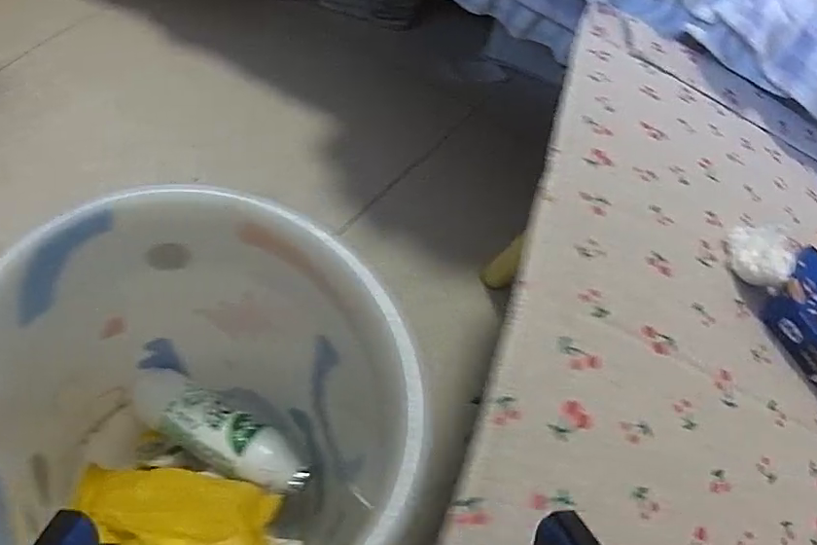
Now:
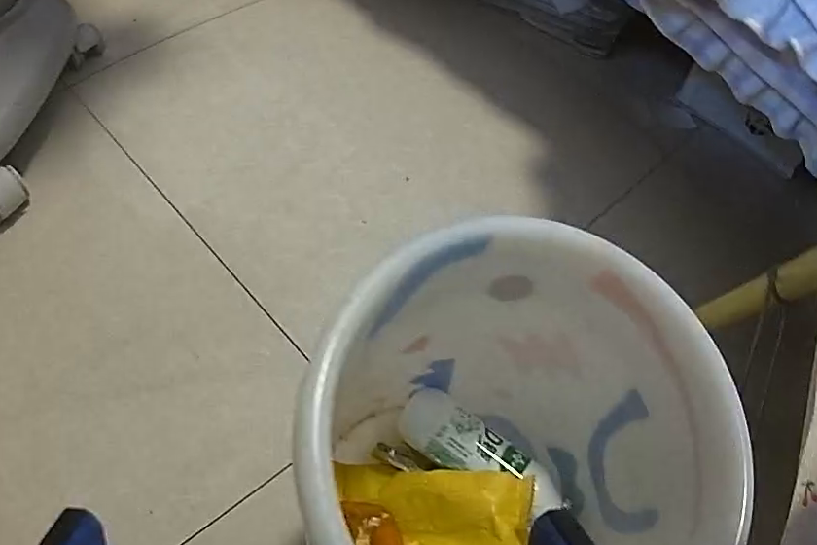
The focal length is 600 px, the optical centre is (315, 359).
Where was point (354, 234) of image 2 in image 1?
hidden
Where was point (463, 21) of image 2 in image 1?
[259, 18]
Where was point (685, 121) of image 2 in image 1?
[493, 74]
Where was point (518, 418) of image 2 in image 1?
[256, 385]
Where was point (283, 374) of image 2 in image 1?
hidden
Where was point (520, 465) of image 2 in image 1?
[250, 432]
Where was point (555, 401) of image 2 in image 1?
[273, 363]
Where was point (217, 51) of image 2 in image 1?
[21, 88]
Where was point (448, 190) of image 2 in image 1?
[236, 183]
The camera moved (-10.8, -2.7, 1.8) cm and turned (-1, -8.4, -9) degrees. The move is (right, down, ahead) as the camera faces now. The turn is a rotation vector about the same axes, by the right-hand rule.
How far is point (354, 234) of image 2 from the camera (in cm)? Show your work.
In image 1: hidden, so can't triangulate
Depth ~ 60.1 cm
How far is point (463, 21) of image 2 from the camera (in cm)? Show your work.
In image 1: (259, 18)
Lens distortion: too large to triangulate
Depth ~ 78.5 cm
